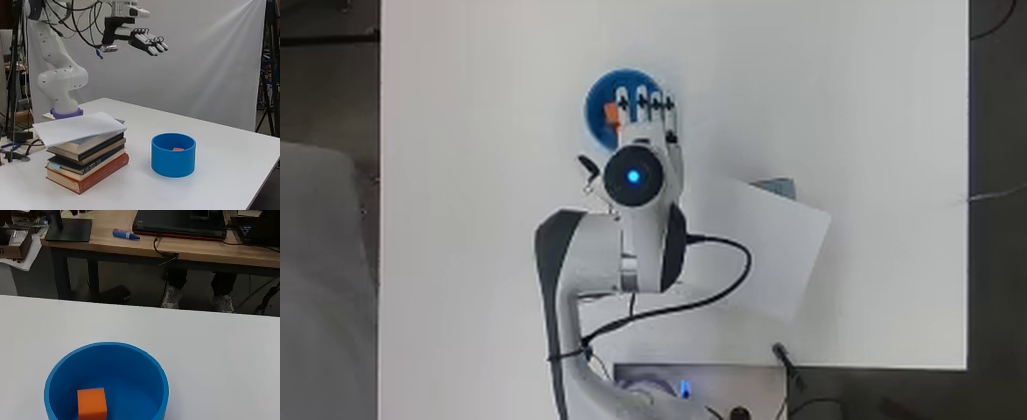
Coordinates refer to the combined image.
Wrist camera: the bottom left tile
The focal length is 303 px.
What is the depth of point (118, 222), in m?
1.296
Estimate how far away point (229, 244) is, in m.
1.164
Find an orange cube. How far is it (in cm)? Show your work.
Pixel: (91, 406)
Edges: (78, 407), (107, 407)
Apparent size = 107 - 78 = 29 px
Real size ≈ 4.3 cm
Depth = focal length · real size / apparent size = 303 · 4.3 / 29 = 44.9 cm
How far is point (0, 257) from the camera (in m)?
1.458
